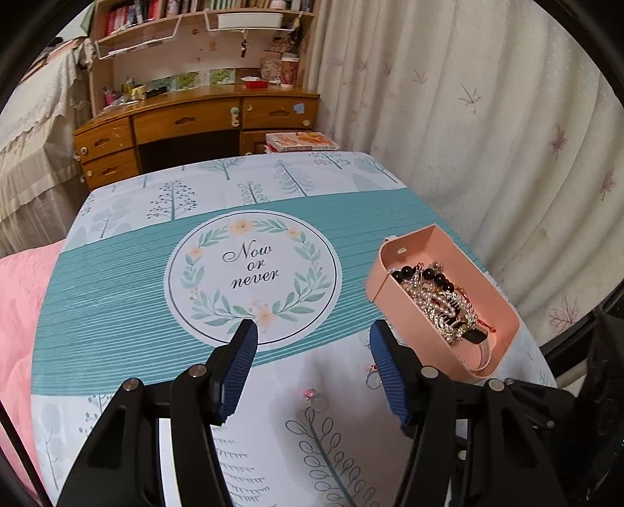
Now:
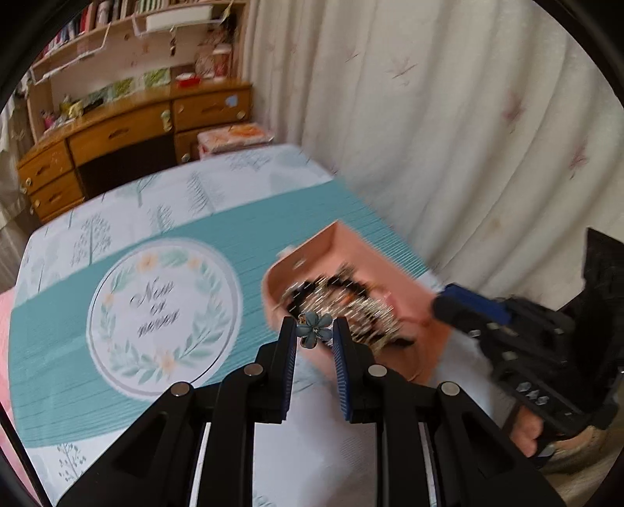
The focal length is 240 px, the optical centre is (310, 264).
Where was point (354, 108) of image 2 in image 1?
[427, 127]
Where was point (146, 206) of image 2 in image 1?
[234, 180]
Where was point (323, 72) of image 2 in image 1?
[396, 92]
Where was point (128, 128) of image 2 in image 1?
[196, 117]
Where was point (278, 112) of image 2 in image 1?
[344, 125]
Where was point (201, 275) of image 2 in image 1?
[301, 244]
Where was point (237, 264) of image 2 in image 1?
[334, 240]
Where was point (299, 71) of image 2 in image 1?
[370, 89]
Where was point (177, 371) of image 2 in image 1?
[275, 324]
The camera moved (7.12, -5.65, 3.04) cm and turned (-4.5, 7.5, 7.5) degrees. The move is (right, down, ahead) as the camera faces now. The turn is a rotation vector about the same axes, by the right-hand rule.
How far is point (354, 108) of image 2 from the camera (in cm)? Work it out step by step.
In image 1: (427, 127)
Lens distortion: too large to triangulate
Estimated depth ≈ 38.8 cm
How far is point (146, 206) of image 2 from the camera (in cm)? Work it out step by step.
In image 1: (234, 180)
Lens distortion: too large to triangulate
Estimated depth ≈ 31.7 cm
